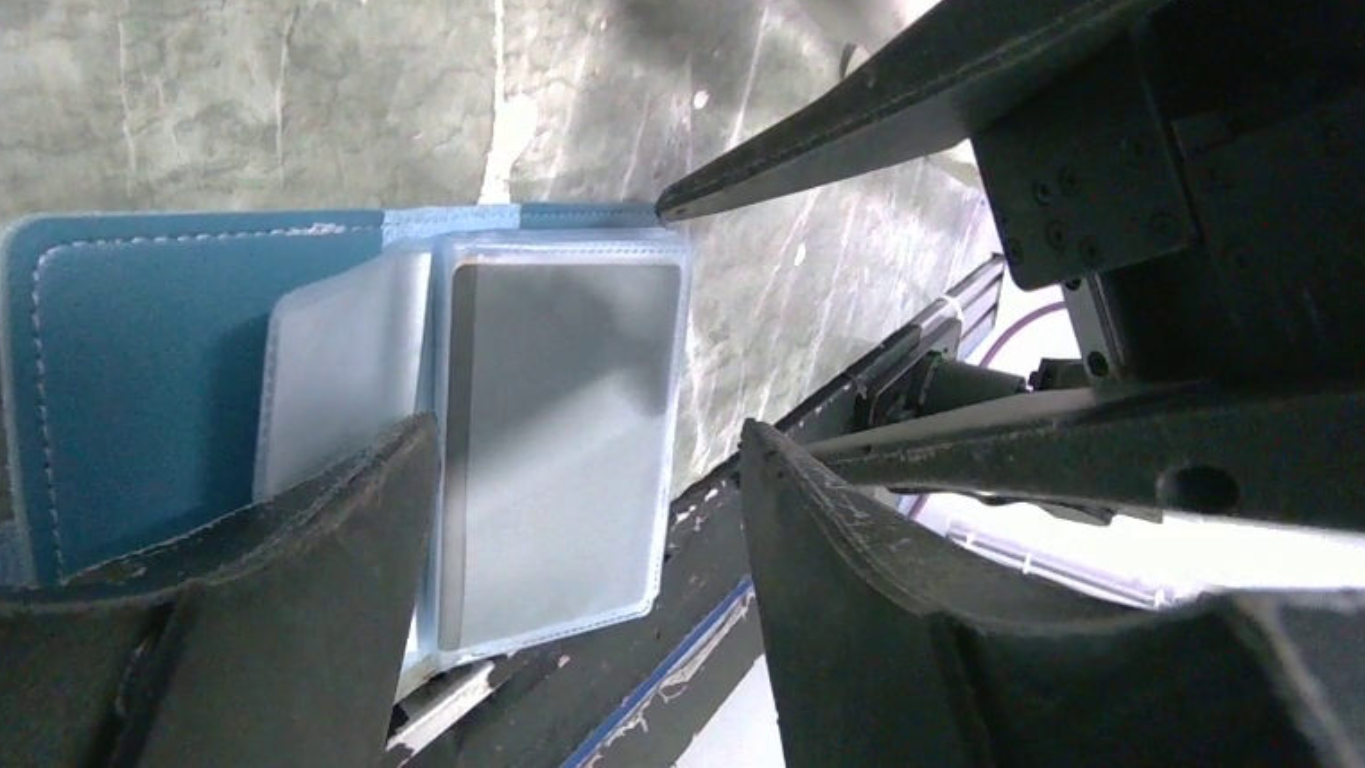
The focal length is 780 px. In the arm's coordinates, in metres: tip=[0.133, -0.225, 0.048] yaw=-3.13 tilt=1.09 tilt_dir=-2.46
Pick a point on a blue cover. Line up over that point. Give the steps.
Blue cover: pixel (139, 293)
Where the gripper would land: (511, 409)
Error right in the image ≈ -0.061 m
Error up in the image ≈ 0.035 m
Image right, in the arm's axes = (cos(yaw), sin(yaw)) = (cos(-3.13), sin(-3.13)) = (-1.000, -0.012)
Image up, in the arm's axes = (-sin(yaw), cos(yaw)) = (0.012, -1.000)
Move = error right × image right + error up × image up = -0.061 × (-1.000, -0.012) + 0.035 × (0.012, -1.000) = (0.061, -0.034) m
New position = tip + move = (0.133, -0.225) + (0.061, -0.034) = (0.194, -0.259) m
Length of the move = √(0.061² + (-0.034)²) = 0.070 m
Lined up before moving (within 0.02 m)? 0.070 ≥ 0.02, so no
